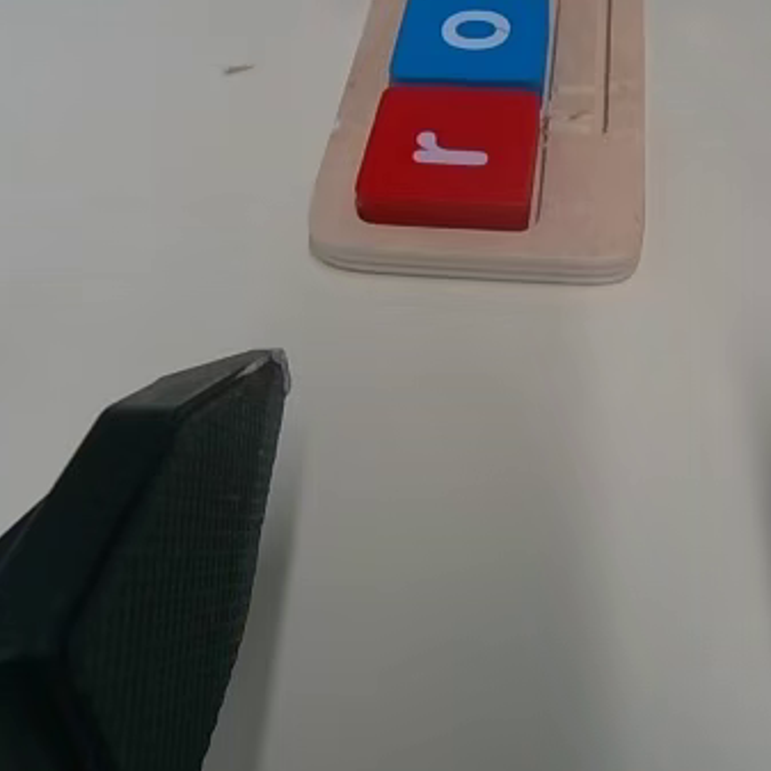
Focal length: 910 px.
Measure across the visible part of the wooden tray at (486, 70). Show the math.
Real span ≈ 6.1 cm
Opposite edges: (351, 70), (641, 70)
Span in the image = 641 - 351 = 290 px
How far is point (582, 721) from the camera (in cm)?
11.6
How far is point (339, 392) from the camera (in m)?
0.147
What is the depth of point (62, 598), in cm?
6.0
